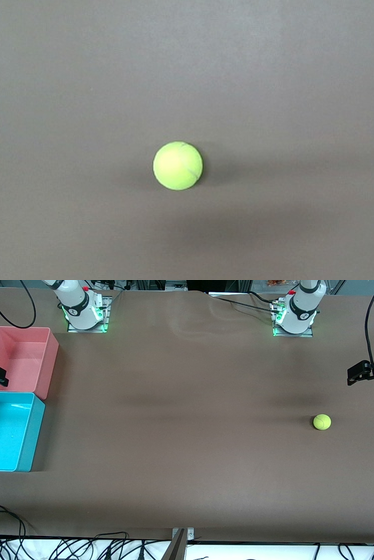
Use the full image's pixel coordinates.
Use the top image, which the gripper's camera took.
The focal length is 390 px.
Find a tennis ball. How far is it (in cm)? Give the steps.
Position in the image: (177, 167)
Endpoints: (153, 166), (203, 166)
Apparent size = 203 − 153 = 50 px
Physical size ≈ 6.6 cm
Distance from the camera = focal length × physical size ÷ apparent size = 390 × 6.6 ÷ 50 = 51.5 cm
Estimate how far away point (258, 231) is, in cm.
56.6
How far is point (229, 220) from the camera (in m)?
0.565
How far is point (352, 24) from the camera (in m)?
0.504
